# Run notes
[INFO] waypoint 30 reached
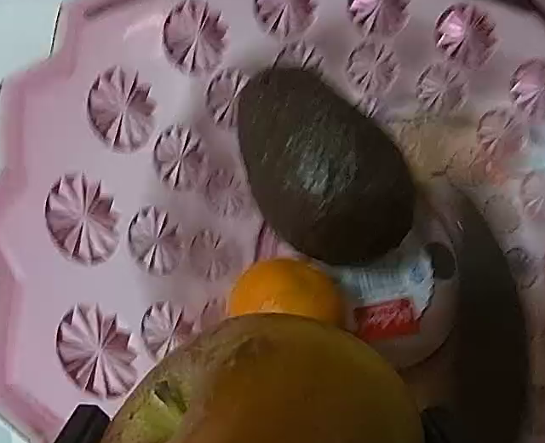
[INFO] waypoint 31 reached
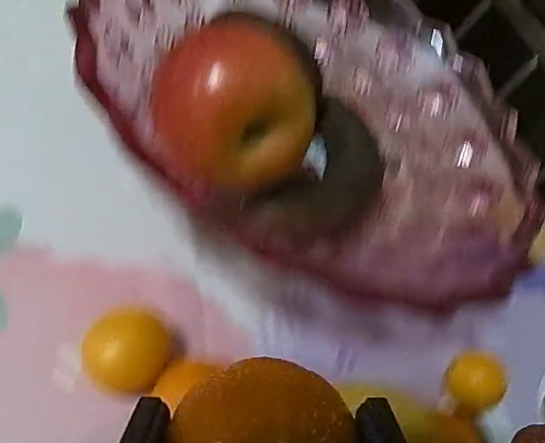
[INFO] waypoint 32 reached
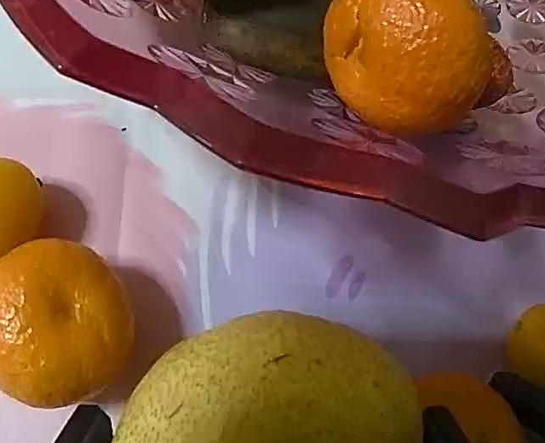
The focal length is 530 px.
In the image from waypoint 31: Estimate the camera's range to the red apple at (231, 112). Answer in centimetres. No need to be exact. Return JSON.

{"estimate_cm": 19}

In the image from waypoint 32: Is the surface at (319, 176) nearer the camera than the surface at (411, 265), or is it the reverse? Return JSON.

{"estimate": "surface at (319, 176)"}

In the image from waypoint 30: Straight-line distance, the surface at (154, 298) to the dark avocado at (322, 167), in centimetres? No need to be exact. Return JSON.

{"estimate_cm": 7}

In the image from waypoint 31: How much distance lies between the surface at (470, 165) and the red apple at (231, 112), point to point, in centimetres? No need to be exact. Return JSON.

{"estimate_cm": 19}

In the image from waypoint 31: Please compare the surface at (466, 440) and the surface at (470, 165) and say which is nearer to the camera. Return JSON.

{"estimate": "surface at (466, 440)"}

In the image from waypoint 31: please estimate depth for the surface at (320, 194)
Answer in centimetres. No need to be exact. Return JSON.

{"estimate_cm": 24}

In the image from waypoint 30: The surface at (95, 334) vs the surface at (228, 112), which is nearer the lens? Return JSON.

{"estimate": "surface at (95, 334)"}

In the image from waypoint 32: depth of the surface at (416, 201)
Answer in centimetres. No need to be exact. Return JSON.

{"estimate_cm": 9}

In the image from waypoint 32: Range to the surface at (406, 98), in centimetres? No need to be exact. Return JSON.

{"estimate_cm": 12}

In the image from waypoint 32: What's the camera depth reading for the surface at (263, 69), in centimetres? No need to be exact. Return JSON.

{"estimate_cm": 15}

